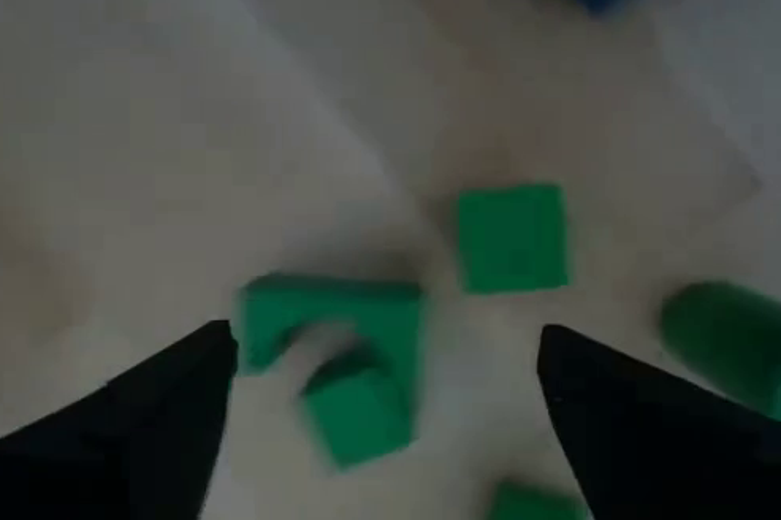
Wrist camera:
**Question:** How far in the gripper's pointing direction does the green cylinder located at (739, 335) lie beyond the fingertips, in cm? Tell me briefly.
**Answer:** Approx. 2.4 cm.

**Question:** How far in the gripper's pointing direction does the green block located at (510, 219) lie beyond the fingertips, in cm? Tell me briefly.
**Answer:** Approx. 4.3 cm.

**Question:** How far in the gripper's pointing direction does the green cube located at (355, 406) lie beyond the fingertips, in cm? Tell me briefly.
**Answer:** Approx. 4.2 cm.

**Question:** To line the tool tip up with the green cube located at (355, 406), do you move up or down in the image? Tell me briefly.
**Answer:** Move the hand down.

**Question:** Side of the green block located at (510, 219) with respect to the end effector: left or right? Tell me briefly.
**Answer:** My answer: right.

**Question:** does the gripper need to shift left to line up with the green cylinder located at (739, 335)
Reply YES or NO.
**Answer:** NO

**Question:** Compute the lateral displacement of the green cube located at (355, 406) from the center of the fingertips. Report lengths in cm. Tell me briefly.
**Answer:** Roughly 0.4 cm left.

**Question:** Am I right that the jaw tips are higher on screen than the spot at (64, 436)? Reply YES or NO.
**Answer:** YES.

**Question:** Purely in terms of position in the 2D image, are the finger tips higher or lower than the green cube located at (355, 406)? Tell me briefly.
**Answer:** The finger tips are higher in the 2D image.

